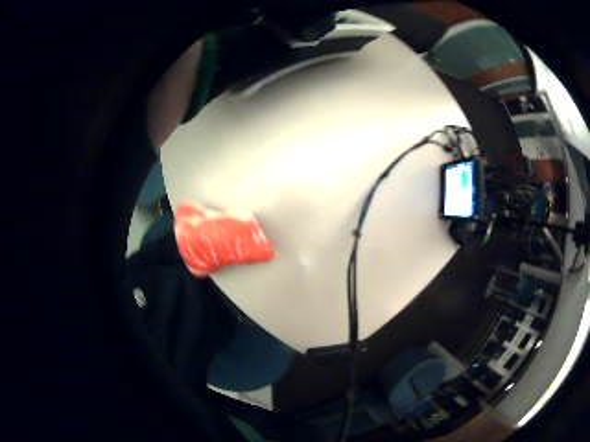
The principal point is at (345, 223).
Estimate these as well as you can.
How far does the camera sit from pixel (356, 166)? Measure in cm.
23.8 centimetres
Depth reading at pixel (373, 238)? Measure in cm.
26.4 centimetres
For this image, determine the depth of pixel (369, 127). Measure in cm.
23.4 centimetres
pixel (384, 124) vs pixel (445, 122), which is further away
Pixel (445, 122)
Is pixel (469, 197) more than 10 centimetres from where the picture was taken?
Yes
